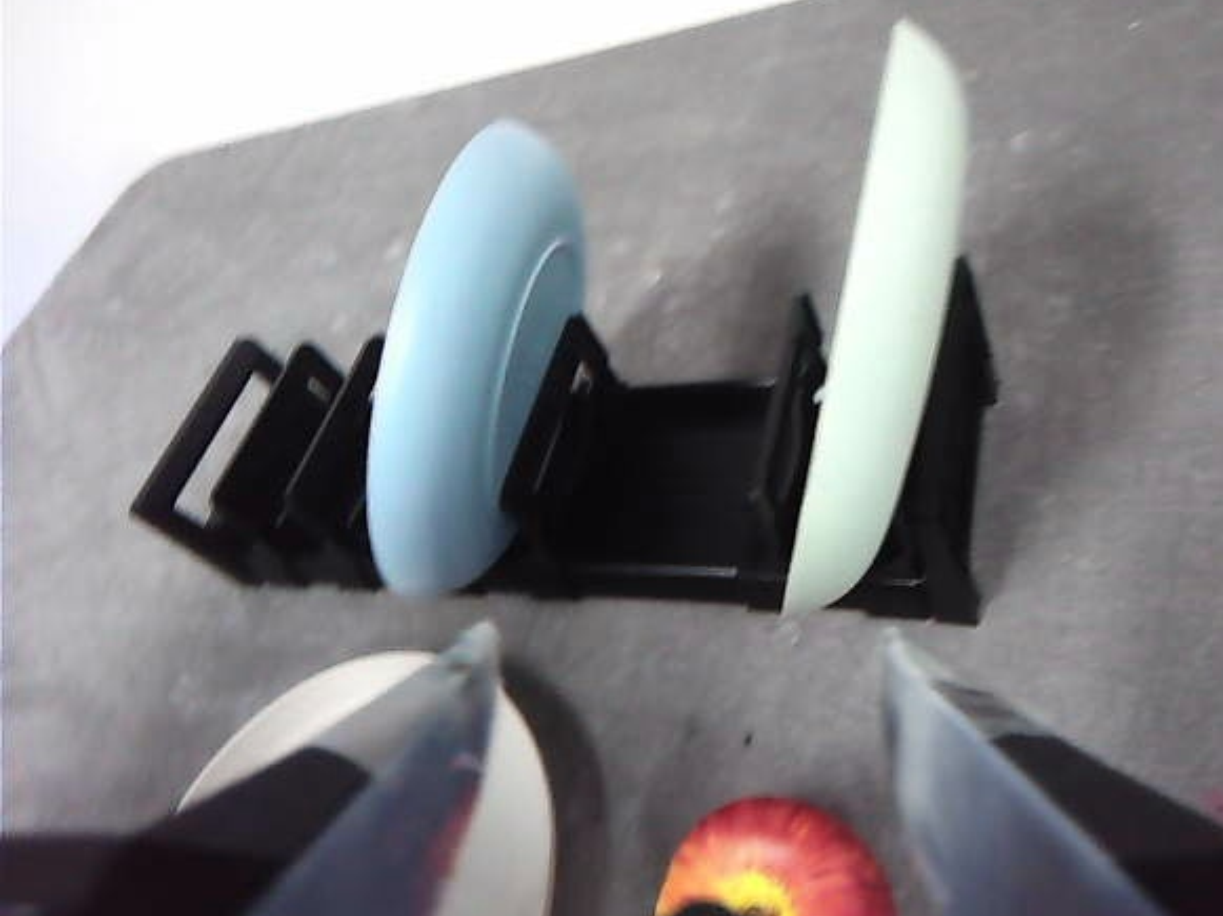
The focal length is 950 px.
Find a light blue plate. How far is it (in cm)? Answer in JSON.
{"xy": [474, 354], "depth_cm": 32.0}
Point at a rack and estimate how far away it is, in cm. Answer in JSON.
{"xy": [674, 481], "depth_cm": 45.7}
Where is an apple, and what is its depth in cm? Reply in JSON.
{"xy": [790, 877], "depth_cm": 27.8}
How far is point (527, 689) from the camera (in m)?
0.427
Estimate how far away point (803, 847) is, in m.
0.283
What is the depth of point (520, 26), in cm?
74.6
